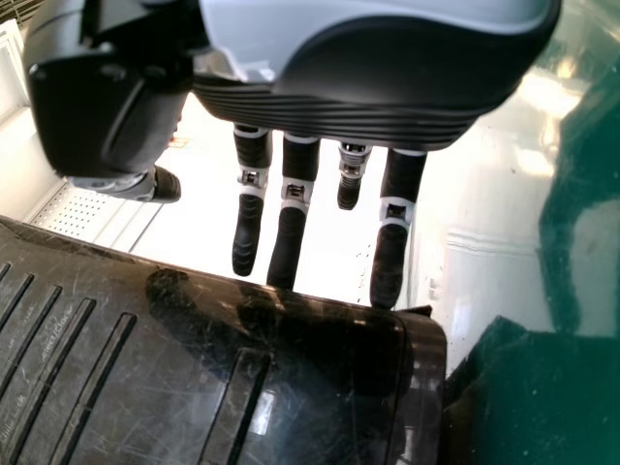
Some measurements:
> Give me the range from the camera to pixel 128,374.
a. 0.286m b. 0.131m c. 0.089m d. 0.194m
c.
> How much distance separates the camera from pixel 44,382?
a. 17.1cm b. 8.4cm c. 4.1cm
b.
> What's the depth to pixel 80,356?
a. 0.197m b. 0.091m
b.
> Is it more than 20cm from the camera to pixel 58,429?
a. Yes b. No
b.
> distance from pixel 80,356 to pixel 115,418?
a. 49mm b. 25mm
b.
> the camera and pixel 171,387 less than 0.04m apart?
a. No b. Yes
a.
